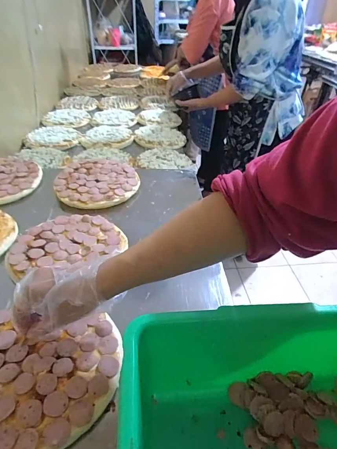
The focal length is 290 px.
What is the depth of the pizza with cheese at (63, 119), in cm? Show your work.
Edge pixels: (43, 116), (90, 119)
Actual span ≈ 21.9 cm
Apparent span = √((90 − 43)² + (119 − 116)²) = 47 px
Depth = focal length × actual span / apparent span = 290 × 21.9 / 47 = 135.1 cm
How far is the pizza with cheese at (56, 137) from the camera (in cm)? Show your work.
Edge pixels: (25, 136), (80, 139)
Actual span ≈ 21.9 cm
Apparent span = √((80 − 25)² + (139 − 136)²) = 55 px
Depth = focal length × actual span / apparent span = 290 × 21.9 / 55 = 115.5 cm
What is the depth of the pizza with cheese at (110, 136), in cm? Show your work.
Edge pixels: (80, 139), (133, 138)
Actual span ≈ 20.9 cm
Apparent span = √((133 − 80)² + (139 − 138)²) = 53 px
Depth = focal length × actual span / apparent span = 290 × 20.9 / 53 = 114.4 cm
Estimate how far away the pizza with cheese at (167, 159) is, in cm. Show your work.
Edge pixels: (136, 160), (191, 161)
Actual span ≈ 19.0 cm
Apparent span = √((191 − 136)² + (161 − 160)²) = 55 px
Depth = focal length × actual span / apparent span = 290 × 19.0 / 55 = 100.2 cm
